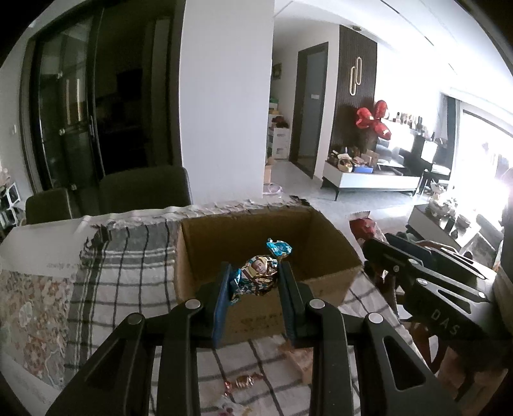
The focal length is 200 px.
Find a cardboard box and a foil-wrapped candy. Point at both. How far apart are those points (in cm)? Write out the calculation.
Cardboard box: pixel (323, 259), depth ≈ 32.1 cm
Foil-wrapped candy: pixel (255, 277), depth ≈ 11.3 cm
Difference across the image ≈ 12.4 cm
Depth difference = 32.1 - 11.3 = 20.8 cm
Distance = sqrt(difference across the image^2 + depth difference^2) = sqrt(12.4^2 + 20.8^2) = 24.2 cm
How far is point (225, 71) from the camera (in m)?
0.99
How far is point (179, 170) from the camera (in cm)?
63.7
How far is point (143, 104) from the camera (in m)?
1.11
